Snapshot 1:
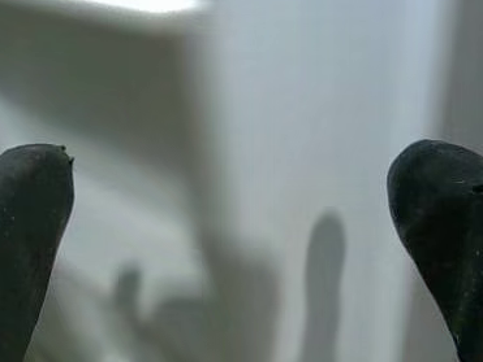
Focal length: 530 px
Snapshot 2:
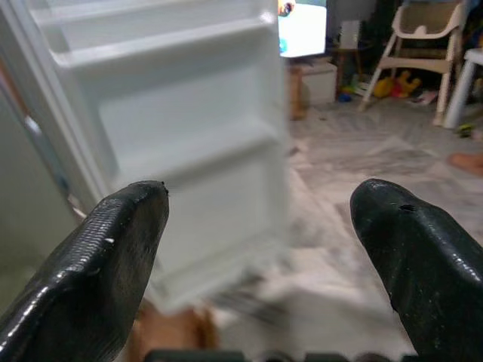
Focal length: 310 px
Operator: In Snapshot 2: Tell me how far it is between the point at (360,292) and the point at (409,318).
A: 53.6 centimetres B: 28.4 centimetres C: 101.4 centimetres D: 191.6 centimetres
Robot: C
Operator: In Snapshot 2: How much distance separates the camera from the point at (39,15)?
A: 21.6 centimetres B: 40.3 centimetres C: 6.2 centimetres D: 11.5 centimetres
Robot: B
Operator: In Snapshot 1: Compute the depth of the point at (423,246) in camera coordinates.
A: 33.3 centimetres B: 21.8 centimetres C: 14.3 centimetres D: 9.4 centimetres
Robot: D
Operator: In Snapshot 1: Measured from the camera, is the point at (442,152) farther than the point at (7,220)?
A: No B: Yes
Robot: B
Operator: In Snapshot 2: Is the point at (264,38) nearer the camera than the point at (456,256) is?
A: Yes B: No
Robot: B
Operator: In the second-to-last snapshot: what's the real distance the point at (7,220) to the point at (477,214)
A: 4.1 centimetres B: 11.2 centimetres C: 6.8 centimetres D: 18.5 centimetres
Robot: C
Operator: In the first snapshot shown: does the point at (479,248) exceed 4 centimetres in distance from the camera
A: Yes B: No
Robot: A
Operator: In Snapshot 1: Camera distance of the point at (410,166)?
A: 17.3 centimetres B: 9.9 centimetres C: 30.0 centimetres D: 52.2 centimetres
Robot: B
